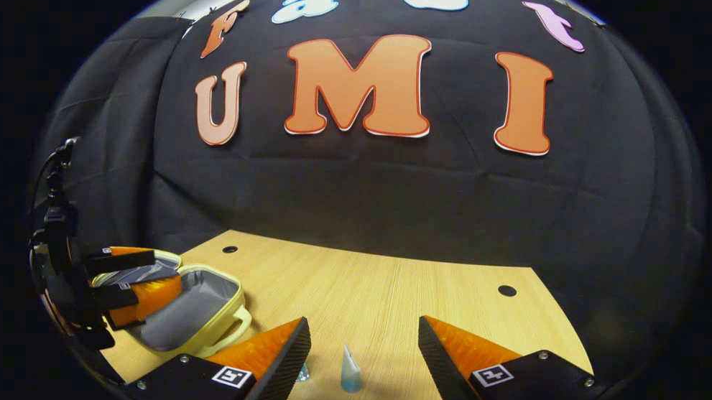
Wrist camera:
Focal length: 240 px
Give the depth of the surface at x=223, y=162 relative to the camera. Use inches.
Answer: 26.8 in.
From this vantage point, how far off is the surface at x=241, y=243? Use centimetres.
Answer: 73.1 cm.
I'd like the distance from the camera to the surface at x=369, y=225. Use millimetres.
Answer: 629 mm.
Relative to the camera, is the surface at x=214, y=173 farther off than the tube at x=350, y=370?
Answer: Yes.
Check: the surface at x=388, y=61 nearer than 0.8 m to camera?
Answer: Yes.
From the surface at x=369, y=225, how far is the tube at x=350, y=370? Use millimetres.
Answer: 446 mm.
